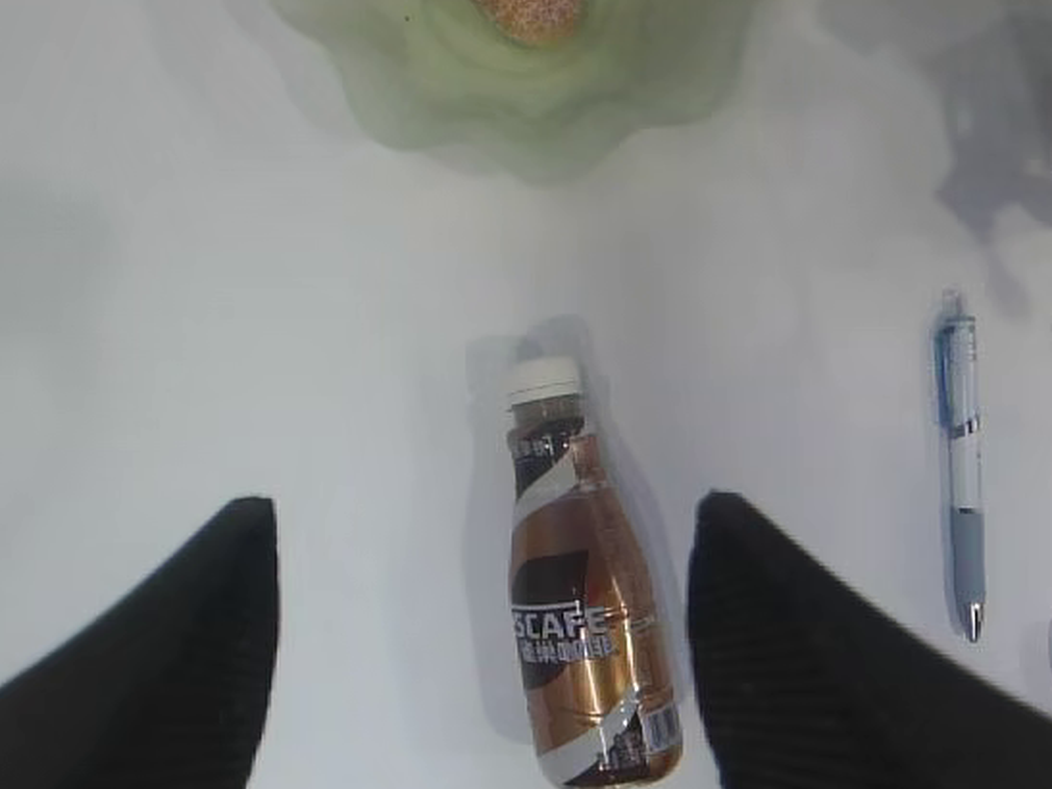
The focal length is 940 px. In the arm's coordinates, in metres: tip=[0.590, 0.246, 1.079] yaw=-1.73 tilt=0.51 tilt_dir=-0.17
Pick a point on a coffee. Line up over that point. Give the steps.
Coffee: at (593, 651)
Where the gripper would land: (467, 483)
Error right in the image: about 0.048 m
Error up in the image: about -0.058 m
Image right, in the arm's axes = (cos(yaw), sin(yaw)) = (cos(-1.73), sin(-1.73)) = (-0.159, -0.987)
Image up, in the arm's axes = (-sin(yaw), cos(yaw)) = (0.987, -0.159)
Move = error right * image right + error up * image up = 0.048 * (-0.159, -0.987) + (-0.058) * (0.987, -0.159) = (-0.065, -0.038) m
Goal = tip + move = (0.590, 0.246) + (-0.065, -0.038) = (0.525, 0.208) m
Length of the move = sqrt((-0.065)^2 + (-0.038)^2) = 0.075 m
Lined up before moving (within 0.02 m)? 0.075 >= 0.02, so no
